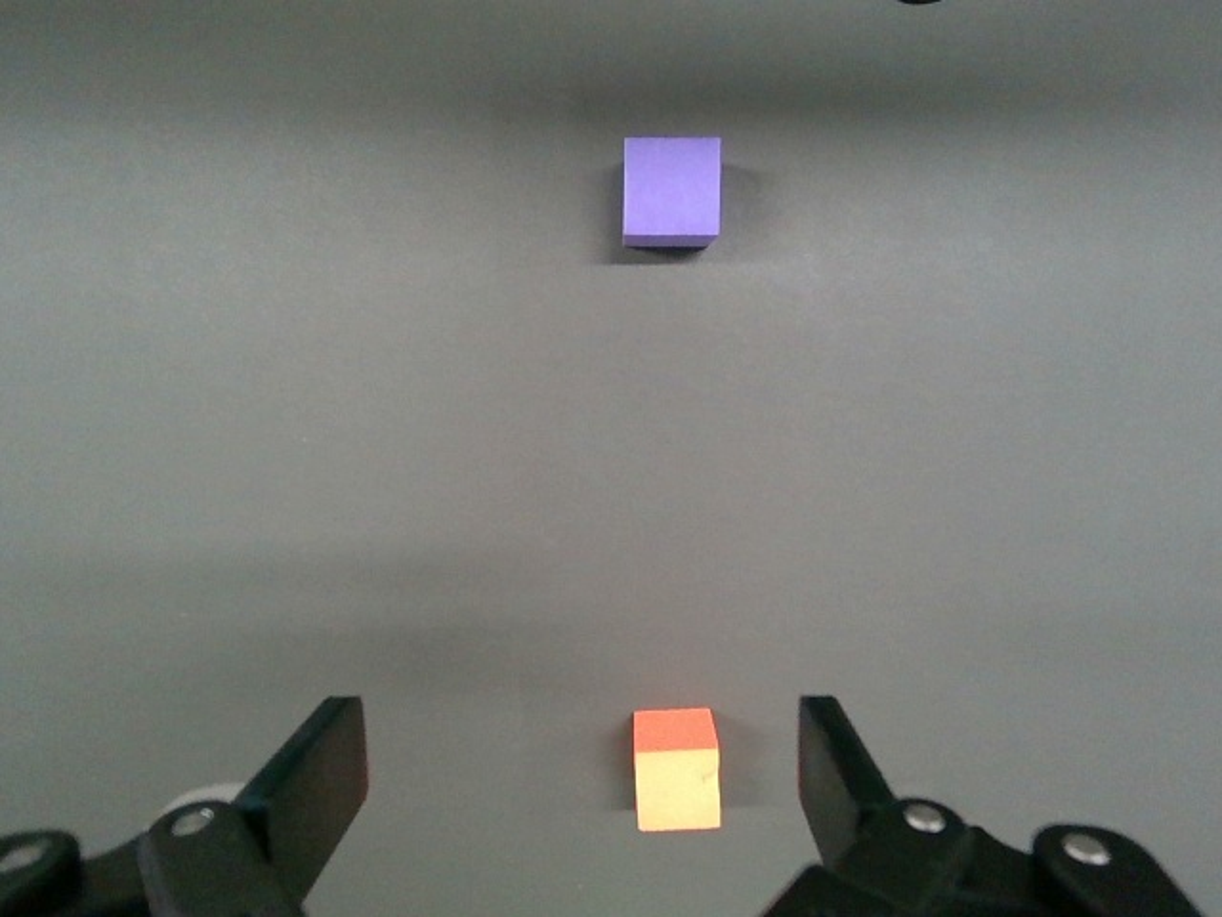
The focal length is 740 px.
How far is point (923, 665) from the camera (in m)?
0.574
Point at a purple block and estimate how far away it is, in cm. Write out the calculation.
Pixel: (673, 172)
Endpoints: (625, 192), (718, 192)
Size in the image = 718 − 625 = 93 px
Physical size ≈ 6.0 cm
Depth = focal length × physical size ÷ size in the image = 740 × 6.0 ÷ 93 = 47.7 cm
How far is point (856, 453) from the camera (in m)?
0.549
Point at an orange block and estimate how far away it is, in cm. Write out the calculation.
Pixel: (676, 755)
Endpoints: (675, 709), (678, 829)
Size in the image = √((678 − 675)² + (829 − 709)²) = 120 px
Physical size ≈ 8.4 cm
Depth = focal length × physical size ÷ size in the image = 740 × 8.4 ÷ 120 = 51.8 cm
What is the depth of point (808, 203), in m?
0.522
